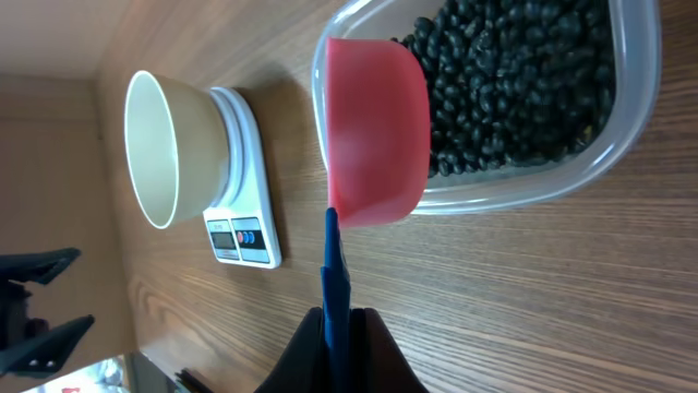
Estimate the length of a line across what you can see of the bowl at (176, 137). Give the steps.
Physical size ≈ 14.3 cm
Edges: (165, 78), (188, 219)
Apparent size = sqrt((188 - 165)^2 + (219 - 78)^2) = 143 px
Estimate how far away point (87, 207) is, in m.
0.971
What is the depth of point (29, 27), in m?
0.687
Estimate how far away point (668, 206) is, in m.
0.167
